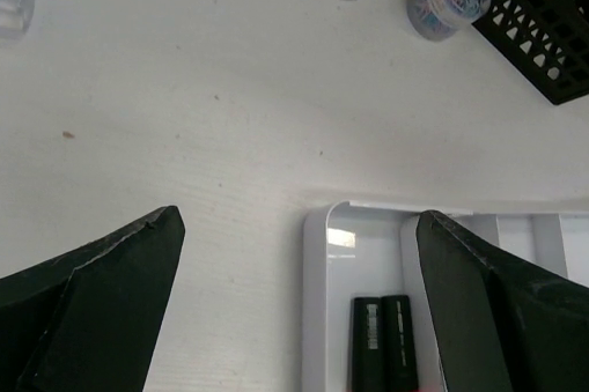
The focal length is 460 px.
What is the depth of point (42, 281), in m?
0.085
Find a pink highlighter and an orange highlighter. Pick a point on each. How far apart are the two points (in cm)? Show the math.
Pink highlighter: at (400, 370), depth ≈ 34.7 cm
Orange highlighter: at (367, 341), depth ≈ 34.3 cm
Difference in the image plane ≈ 3.6 cm
Depth difference = 34.7 - 34.3 = 0.4 cm
Straight-line distance = √(difference in the image plane² + depth difference²) = √(3.6² + 0.4²) = 3.6 cm
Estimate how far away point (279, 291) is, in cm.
33.9
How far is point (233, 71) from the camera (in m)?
0.357
